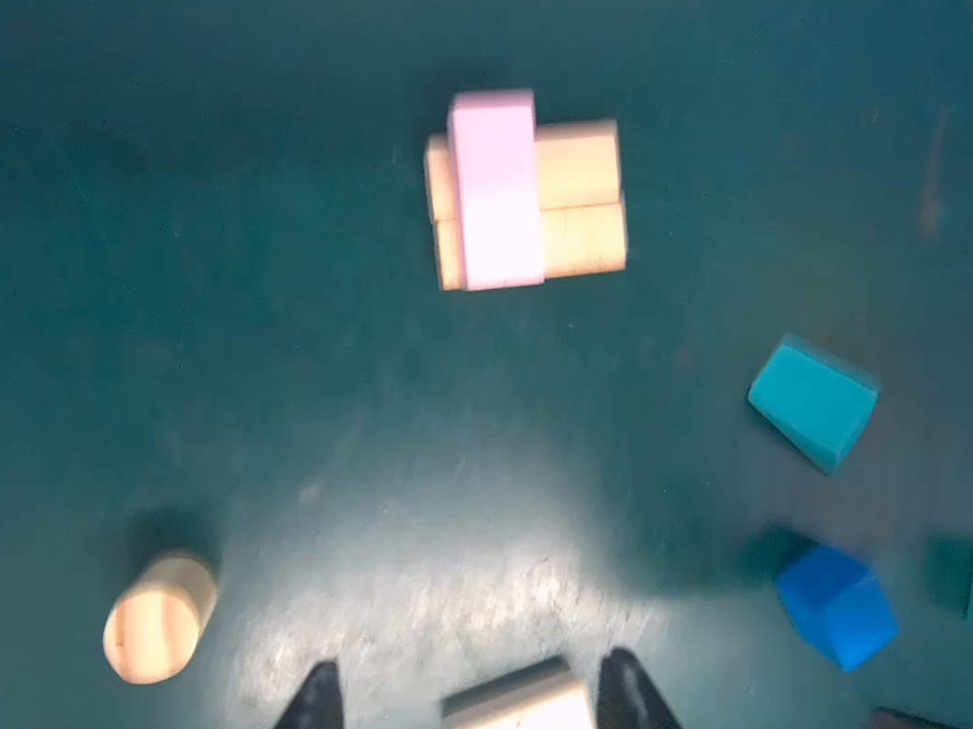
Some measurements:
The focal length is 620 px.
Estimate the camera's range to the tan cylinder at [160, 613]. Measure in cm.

21.0 centimetres

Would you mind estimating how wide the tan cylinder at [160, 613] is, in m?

0.029 metres

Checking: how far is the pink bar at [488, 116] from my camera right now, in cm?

22.1 centimetres

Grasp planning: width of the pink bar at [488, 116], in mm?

30 millimetres

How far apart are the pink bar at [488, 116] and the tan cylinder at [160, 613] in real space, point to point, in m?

0.195 metres

